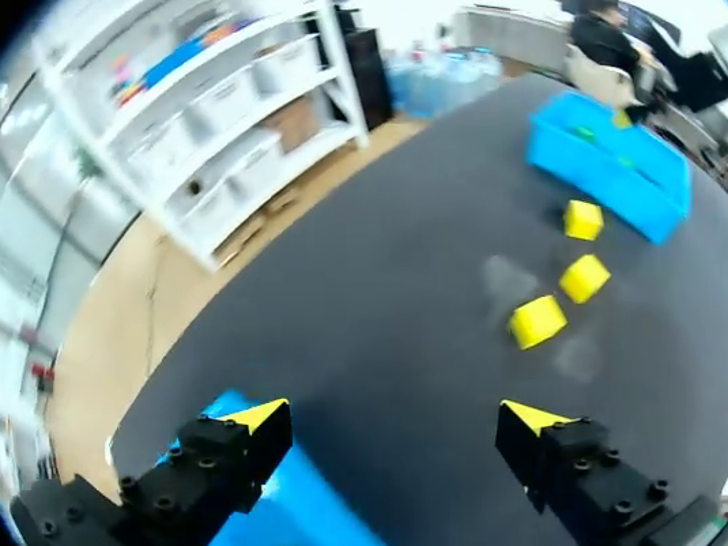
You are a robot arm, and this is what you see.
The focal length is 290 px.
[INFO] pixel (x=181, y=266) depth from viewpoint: 153.0 cm
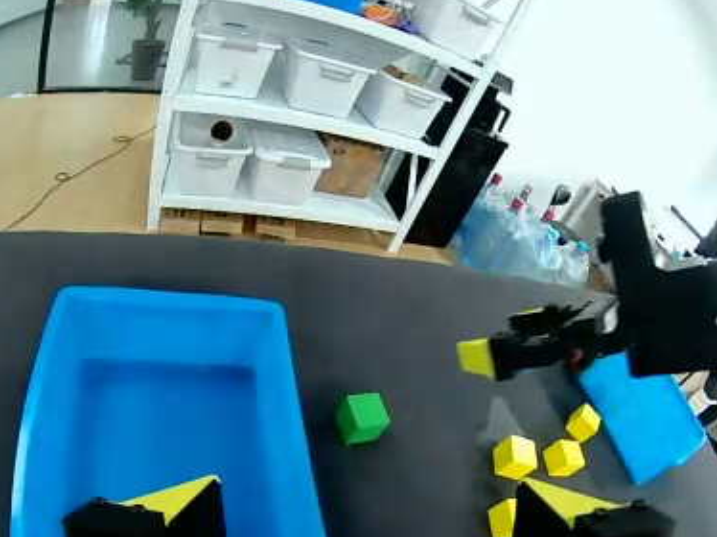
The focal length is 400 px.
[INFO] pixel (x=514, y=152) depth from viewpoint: 219.0 cm
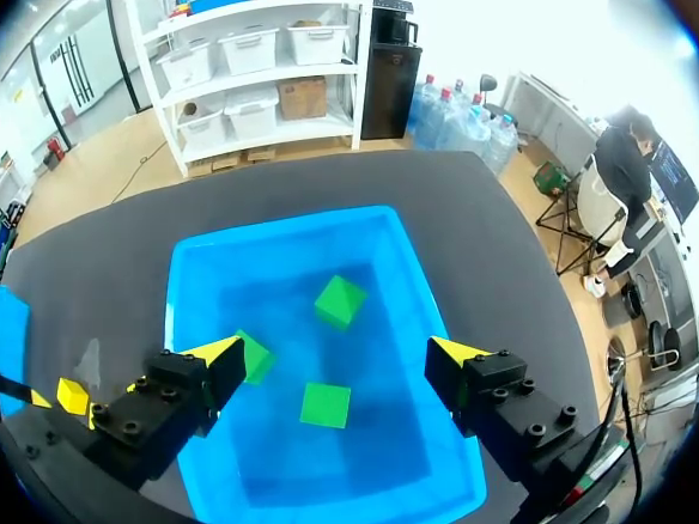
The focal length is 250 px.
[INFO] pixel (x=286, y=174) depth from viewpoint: 30.3 cm
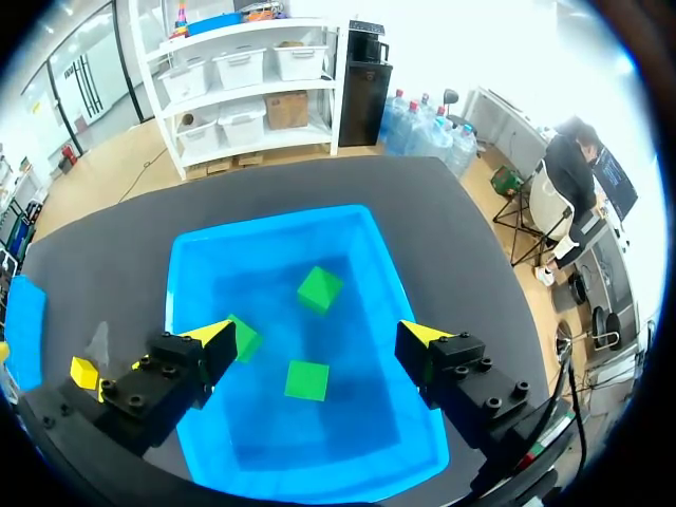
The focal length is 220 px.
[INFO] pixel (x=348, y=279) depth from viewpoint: 22.1 cm
